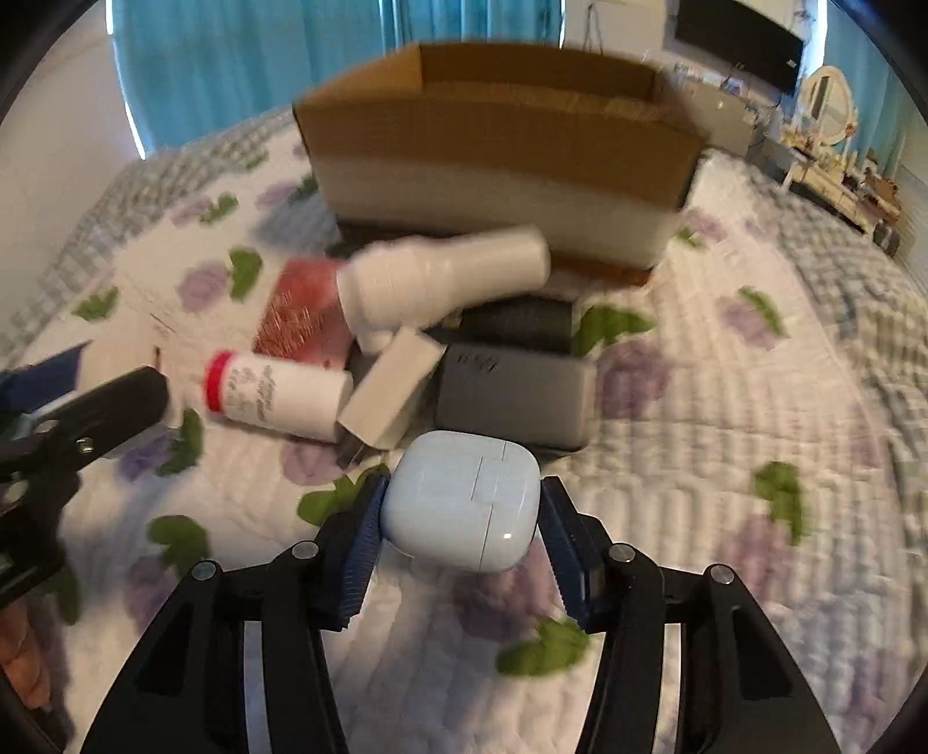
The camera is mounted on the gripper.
Given the earbud case and the cardboard box, return the one closer to the camera. The earbud case is closer to the camera.
